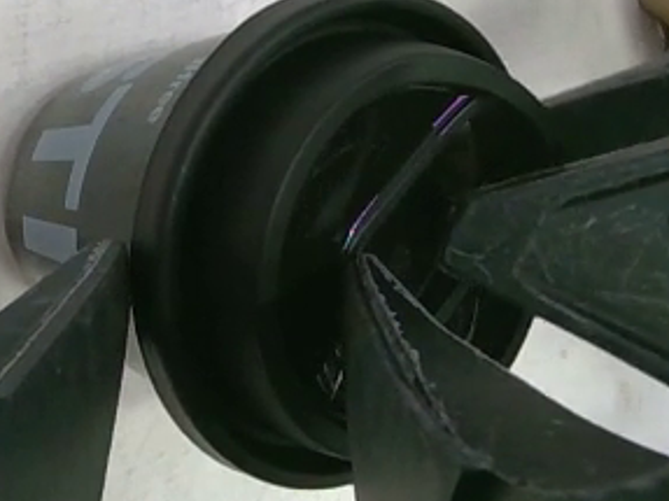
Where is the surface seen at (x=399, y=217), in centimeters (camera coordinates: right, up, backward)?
(1.1, 0.6, -15.5)

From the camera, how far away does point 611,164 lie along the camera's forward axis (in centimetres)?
14.4

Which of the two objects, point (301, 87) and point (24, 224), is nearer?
point (301, 87)

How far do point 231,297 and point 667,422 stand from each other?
1.235 ft

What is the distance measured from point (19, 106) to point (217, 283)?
0.103 m

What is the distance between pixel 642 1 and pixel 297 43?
0.297 m

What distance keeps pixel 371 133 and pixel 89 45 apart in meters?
0.107

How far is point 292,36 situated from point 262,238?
0.036 metres

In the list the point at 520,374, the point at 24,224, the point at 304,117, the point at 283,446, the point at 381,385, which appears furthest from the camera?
the point at 520,374

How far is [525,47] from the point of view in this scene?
35.0 cm

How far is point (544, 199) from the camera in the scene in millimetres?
144

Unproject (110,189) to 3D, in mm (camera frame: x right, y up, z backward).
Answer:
(-40, 11, -163)

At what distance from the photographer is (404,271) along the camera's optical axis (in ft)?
0.522

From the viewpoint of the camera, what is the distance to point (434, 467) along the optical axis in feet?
0.224

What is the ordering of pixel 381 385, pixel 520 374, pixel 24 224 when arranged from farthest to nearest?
pixel 520 374
pixel 24 224
pixel 381 385

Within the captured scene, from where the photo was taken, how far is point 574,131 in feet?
0.680

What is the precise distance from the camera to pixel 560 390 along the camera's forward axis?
1.290 ft

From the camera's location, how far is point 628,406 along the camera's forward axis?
0.435 metres

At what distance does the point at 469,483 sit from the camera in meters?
0.061

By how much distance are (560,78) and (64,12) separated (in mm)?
216

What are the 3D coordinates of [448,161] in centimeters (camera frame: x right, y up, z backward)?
(2.0, 1.6, -16.1)

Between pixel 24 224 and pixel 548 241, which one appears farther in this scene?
pixel 24 224
